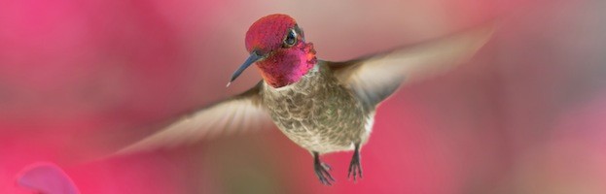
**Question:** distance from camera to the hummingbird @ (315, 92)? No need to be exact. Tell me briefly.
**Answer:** Estimated at 28 cm.

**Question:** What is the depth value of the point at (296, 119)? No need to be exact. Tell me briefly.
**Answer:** It's 29 cm away.

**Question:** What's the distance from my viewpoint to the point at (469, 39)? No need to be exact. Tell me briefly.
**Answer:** 27 cm or so.

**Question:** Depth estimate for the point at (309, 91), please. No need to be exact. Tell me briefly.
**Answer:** Approximately 28 cm.

